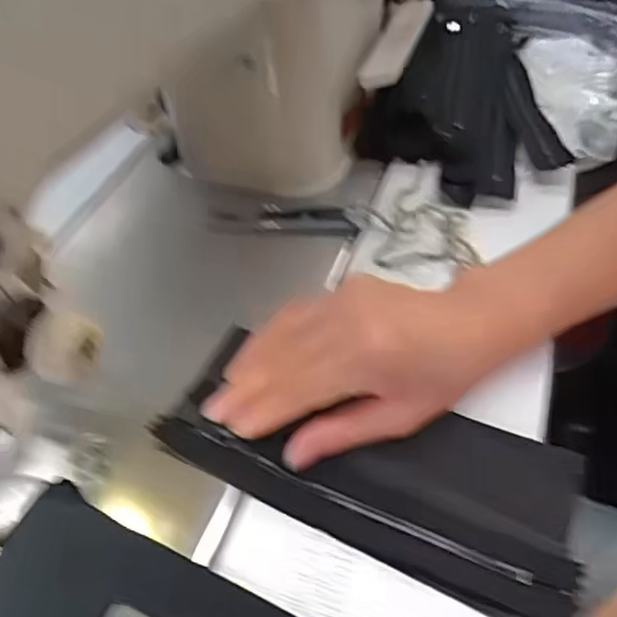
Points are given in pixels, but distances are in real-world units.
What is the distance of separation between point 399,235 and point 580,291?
0.11m

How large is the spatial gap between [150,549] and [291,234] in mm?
206

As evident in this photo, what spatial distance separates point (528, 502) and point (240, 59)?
0.27 m

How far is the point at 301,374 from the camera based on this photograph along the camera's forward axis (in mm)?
278

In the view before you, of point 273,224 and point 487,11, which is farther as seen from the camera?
point 487,11

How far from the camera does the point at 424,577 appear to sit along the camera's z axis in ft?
0.83

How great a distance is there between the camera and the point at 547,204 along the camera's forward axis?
40.2cm

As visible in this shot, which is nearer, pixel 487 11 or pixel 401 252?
pixel 401 252

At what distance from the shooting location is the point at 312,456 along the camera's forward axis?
0.28m

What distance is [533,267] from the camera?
317 millimetres

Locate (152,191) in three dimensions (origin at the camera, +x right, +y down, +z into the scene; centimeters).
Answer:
(-11.1, -8.3, 44.1)

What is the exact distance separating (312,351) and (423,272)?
0.12 meters

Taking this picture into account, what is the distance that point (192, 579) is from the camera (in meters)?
0.25

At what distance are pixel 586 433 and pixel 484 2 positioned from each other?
0.51 m

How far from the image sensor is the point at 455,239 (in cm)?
37.5

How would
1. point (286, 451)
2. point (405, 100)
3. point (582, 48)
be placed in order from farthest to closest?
point (582, 48) → point (405, 100) → point (286, 451)

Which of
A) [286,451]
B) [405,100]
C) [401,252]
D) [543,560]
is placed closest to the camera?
[543,560]

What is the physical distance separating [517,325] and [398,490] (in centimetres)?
10.0

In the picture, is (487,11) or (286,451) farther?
(487,11)

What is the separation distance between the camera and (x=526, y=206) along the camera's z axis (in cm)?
40.1

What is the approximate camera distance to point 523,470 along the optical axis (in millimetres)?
278

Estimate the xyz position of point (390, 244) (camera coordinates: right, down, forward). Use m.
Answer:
(0.050, -0.039, 0.378)

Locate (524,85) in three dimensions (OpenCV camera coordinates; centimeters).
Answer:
(16.5, -17.1, 47.5)
